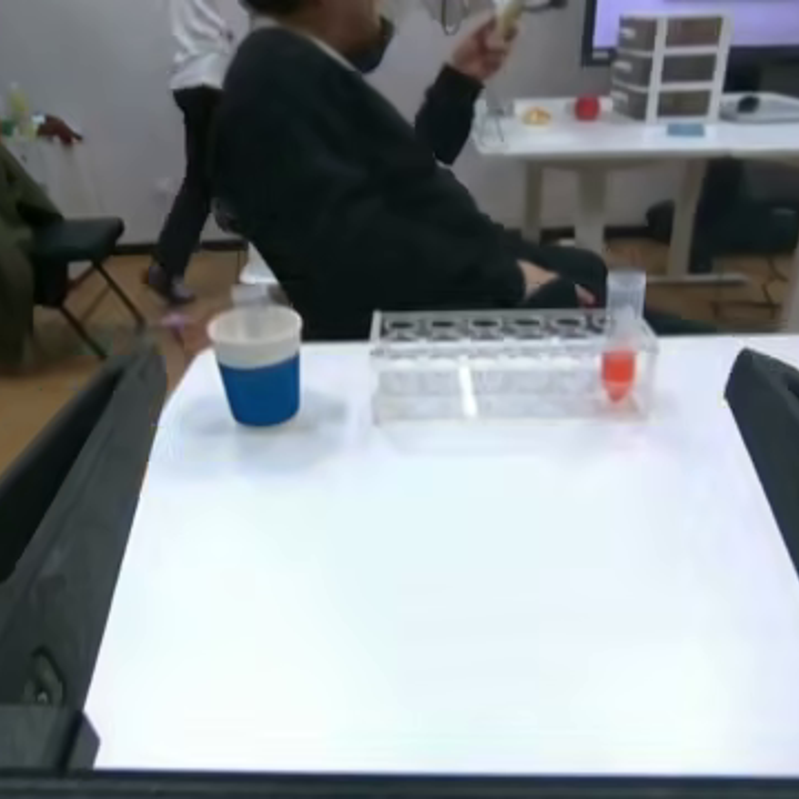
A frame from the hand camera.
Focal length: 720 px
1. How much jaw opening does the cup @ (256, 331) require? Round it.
About 6 cm.
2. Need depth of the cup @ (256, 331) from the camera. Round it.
About 60 cm.
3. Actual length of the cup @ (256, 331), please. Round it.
About 10 cm.
